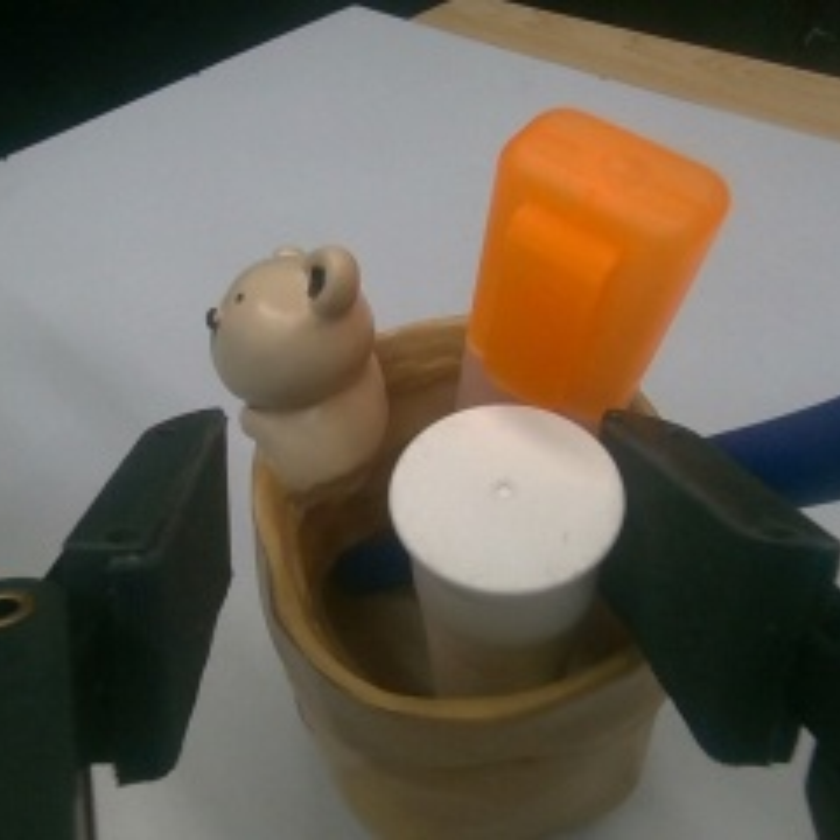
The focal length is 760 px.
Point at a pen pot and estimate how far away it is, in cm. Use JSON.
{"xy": [512, 764], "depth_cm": 9.3}
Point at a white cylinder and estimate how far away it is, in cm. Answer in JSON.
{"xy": [505, 481], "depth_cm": 7.9}
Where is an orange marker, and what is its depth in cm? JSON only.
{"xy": [603, 208], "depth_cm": 8.7}
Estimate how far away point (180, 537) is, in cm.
6.7
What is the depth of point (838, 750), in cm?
6.2
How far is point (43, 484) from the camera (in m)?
0.238
